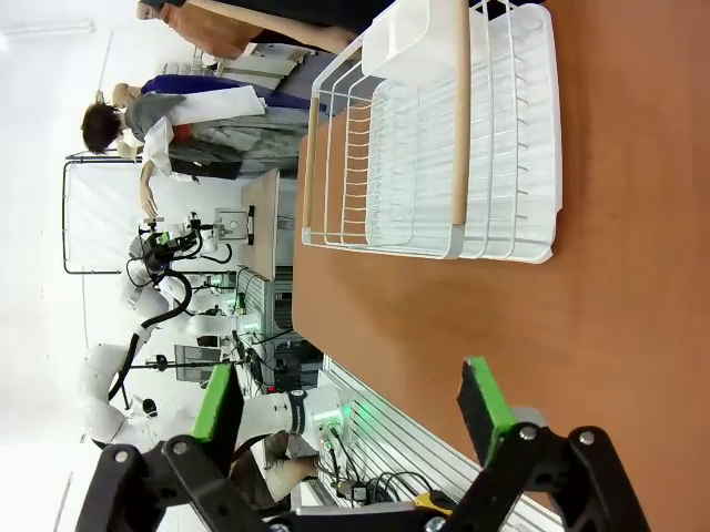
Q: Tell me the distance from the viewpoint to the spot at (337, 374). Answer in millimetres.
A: 1074 mm
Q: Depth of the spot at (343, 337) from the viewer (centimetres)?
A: 91.0 cm
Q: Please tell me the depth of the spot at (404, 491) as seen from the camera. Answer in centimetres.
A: 76.7 cm
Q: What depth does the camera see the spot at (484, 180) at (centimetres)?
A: 50.1 cm
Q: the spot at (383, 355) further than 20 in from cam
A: Yes
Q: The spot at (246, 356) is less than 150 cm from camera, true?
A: No
